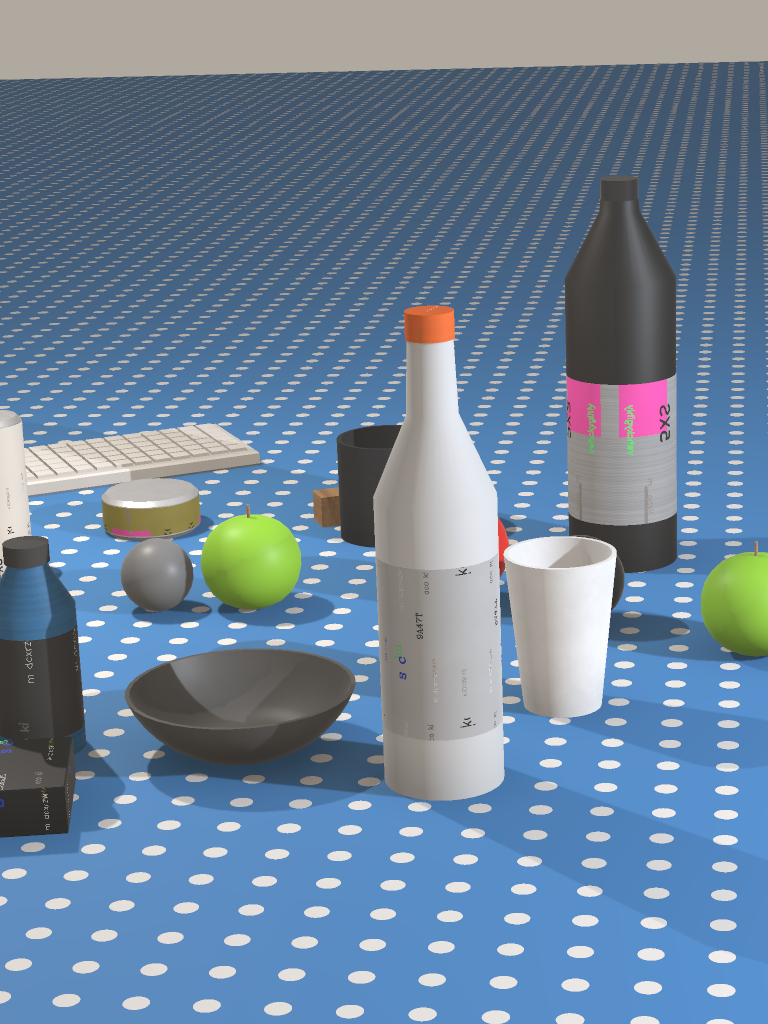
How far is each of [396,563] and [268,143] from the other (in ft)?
11.009

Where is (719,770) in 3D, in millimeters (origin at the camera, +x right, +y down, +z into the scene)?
(212, 163, 1473)

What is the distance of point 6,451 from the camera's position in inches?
74.32

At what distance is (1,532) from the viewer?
1.902 meters

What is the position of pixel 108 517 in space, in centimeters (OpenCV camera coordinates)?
(-23.9, 0.5, 202.1)

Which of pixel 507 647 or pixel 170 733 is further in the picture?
pixel 507 647

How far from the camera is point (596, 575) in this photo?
154.0cm

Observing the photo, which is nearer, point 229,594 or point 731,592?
point 731,592

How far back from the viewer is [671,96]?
5.211 metres

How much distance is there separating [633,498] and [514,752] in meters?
0.396

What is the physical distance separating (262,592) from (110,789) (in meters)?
0.338

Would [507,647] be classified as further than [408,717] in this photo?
Yes

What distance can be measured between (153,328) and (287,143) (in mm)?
1825

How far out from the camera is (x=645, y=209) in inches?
144.46

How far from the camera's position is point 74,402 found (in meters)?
2.530

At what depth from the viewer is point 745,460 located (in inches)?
86.30

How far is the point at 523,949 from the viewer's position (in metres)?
1.247
